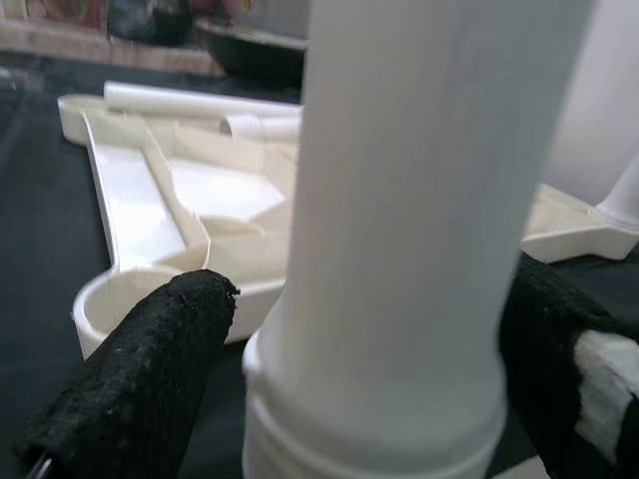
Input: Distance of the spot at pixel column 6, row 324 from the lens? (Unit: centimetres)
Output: 20.3 centimeters.
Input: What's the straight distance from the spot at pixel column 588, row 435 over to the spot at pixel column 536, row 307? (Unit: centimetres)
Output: 2.0 centimeters.
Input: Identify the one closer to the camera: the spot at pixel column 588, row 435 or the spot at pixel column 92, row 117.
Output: The spot at pixel column 588, row 435.
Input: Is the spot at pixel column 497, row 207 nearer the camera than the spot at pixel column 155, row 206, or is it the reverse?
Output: The spot at pixel column 497, row 207.
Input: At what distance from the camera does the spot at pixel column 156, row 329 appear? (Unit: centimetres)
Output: 6.8 centimeters.
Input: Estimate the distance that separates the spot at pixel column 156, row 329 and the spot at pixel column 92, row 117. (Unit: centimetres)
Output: 42.0 centimeters.
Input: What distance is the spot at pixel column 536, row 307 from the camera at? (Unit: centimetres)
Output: 6.9 centimeters.
